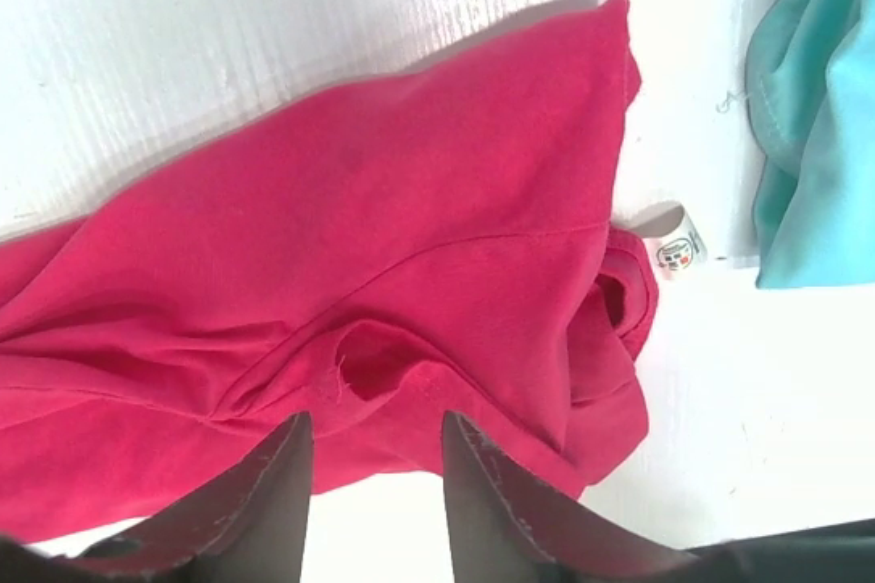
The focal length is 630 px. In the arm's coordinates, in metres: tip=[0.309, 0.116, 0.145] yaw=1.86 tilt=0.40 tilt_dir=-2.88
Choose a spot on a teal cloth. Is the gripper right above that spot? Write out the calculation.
Teal cloth: pixel (821, 55)
Spot straight below the gripper: (374, 272)
Gap right in the image ≈ 0.153 m
Gap up in the image ≈ 0.076 m
Image right, in the arm's axes = (cos(yaw), sin(yaw)) = (cos(1.86), sin(1.86)) = (-0.285, 0.958)
Image up, in the arm's axes = (-sin(yaw), cos(yaw)) = (-0.958, -0.285)
Move = gap right × image right + gap up × image up = 0.153 × (-0.285, 0.958) + 0.076 × (-0.958, -0.285) = (-0.116, 0.125) m
Goal = tip + move = (0.309, 0.116) + (-0.116, 0.125) = (0.193, 0.241) m
Length of the move = √((-0.116)² + 0.125²) = 0.171 m
Lined up (within 0.02 m)? 0.171 ≥ 0.02, so no
